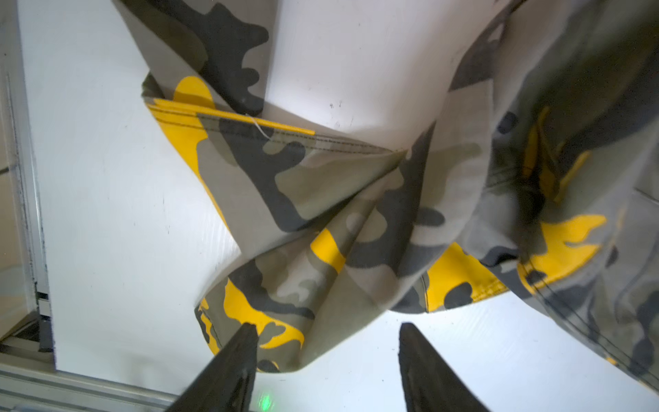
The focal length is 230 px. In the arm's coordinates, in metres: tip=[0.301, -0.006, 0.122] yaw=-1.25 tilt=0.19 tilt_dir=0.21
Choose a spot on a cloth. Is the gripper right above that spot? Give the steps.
Cloth: pixel (390, 248)
Where the gripper would land: (324, 249)
Gap right in the picture ≈ 0.040 m
Gap up in the picture ≈ 0.014 m
Picture right, in the arm's axes = (cos(yaw), sin(yaw)) = (cos(-1.25), sin(-1.25)) = (0.315, -0.949)
Picture up, in the arm's axes = (-sin(yaw), cos(yaw)) = (0.949, 0.315)
Move = gap right · picture right + gap up · picture up = 0.040 · (0.315, -0.949) + 0.014 · (0.949, 0.315) = (0.026, -0.034) m
Goal = tip + move = (0.301, -0.006) + (0.026, -0.034) = (0.327, -0.040) m
Distance to move = √(0.026² + (-0.034)²) = 0.043 m
Lined up (within 0.02 m)? 0.043 ≥ 0.02, so no
